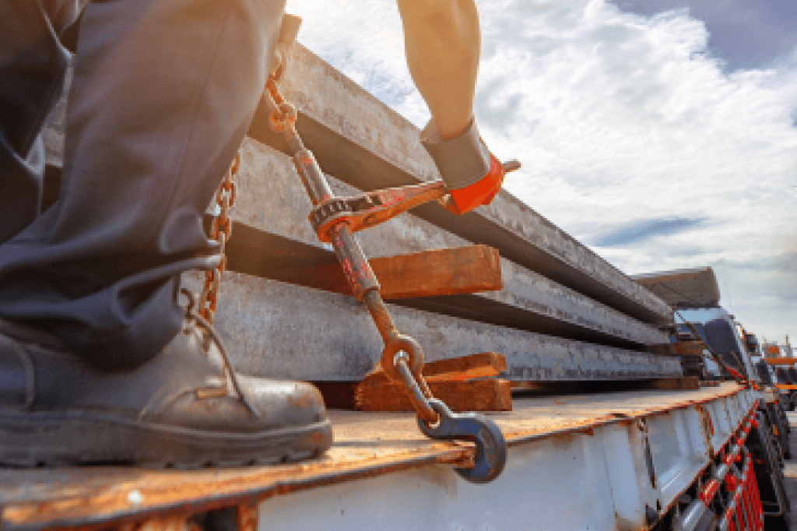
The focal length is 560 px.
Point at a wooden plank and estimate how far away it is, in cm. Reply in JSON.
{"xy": [412, 272], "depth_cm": 112.2}
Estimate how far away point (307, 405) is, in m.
0.535
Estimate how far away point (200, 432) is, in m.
0.483
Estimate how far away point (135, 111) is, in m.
0.503
